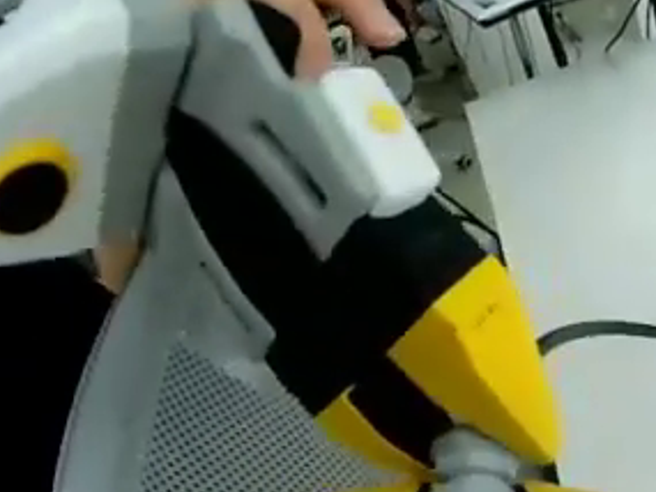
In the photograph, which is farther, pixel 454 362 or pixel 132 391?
pixel 132 391

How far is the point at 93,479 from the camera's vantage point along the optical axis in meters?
0.15

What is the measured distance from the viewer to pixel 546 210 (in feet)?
1.33

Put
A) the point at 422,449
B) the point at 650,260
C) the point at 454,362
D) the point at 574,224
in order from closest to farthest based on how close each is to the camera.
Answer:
the point at 454,362 < the point at 422,449 < the point at 650,260 < the point at 574,224

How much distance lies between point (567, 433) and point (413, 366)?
0.23 meters

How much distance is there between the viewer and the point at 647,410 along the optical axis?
0.773ft

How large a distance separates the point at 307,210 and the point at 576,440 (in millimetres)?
252

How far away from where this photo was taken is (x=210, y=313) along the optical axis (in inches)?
5.60

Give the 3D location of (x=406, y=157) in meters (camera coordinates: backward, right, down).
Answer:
(-0.094, 0.015, -0.018)

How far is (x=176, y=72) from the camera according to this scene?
0.11 m

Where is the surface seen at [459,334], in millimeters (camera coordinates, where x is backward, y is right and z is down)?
(-87, 24, 17)

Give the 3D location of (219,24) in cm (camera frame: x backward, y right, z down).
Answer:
(-9.7, -2.6, -4.7)

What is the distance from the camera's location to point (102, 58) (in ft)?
0.28

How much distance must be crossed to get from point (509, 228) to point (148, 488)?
363 mm

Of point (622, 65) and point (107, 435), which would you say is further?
point (622, 65)

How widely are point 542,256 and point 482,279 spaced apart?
12.36 inches

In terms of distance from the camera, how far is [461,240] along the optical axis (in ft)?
0.32

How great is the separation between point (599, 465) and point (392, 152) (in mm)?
249

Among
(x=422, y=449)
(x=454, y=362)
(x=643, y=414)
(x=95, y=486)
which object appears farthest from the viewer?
(x=643, y=414)

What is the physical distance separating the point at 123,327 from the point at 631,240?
35.6cm

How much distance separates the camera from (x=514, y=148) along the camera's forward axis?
0.50 metres

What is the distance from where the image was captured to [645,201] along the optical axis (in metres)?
0.34

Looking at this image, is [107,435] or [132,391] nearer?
[107,435]
